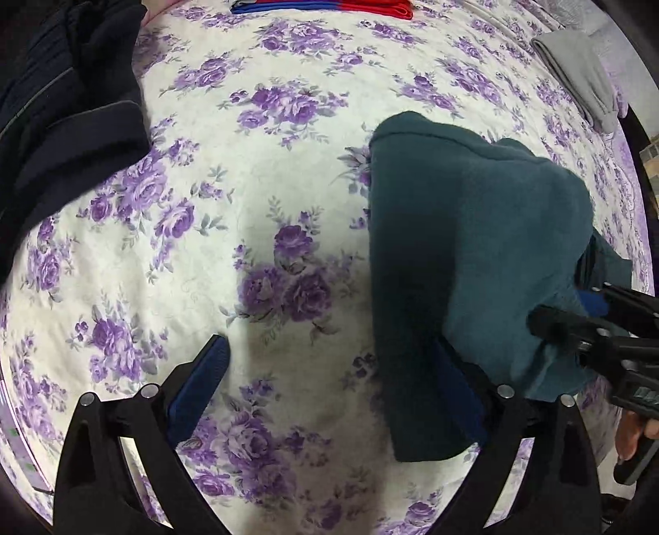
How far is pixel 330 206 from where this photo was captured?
0.116 metres

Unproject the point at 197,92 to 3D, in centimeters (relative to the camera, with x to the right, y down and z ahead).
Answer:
(-8.4, -11.5, 11.8)

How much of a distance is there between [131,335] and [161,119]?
0.128 metres

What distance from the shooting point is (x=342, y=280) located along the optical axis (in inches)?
4.36

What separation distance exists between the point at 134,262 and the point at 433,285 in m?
0.141

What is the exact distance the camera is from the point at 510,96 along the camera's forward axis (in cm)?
16.6

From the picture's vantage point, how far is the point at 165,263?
101 mm

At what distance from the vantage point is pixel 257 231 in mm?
109

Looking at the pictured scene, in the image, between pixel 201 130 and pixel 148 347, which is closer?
pixel 148 347

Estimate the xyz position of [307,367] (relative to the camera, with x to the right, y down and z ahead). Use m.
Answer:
(-0.009, 0.041, 0.103)

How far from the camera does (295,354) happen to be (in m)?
0.103

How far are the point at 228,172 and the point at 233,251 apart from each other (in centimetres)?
4.1

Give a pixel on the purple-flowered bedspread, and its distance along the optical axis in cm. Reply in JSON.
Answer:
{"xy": [247, 205], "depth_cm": 11.1}

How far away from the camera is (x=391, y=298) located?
0.106 metres

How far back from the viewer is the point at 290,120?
0.397ft

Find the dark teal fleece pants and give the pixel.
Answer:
(474, 230)
